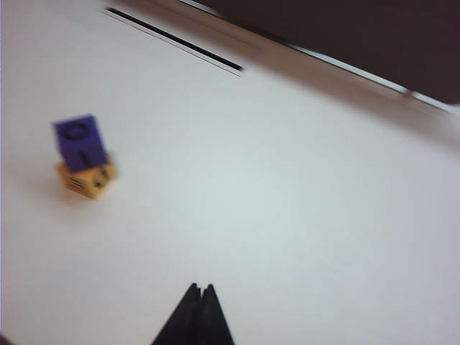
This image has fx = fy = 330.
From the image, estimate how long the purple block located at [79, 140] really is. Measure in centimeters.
6.6 centimeters
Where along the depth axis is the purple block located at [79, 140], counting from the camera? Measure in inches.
16.2 inches
